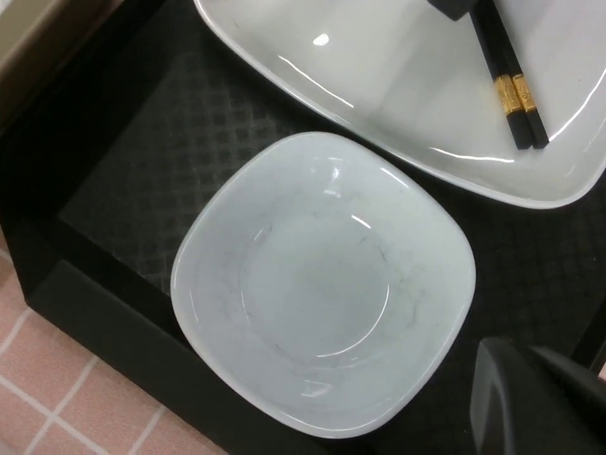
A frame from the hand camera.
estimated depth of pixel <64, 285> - 251 mm
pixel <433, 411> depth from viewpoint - 278 mm
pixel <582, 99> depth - 315 mm
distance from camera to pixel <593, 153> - 303 mm
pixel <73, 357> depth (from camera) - 271 mm
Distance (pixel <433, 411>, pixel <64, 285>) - 183 mm
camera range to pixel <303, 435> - 252 mm
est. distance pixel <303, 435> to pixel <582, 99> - 232 mm
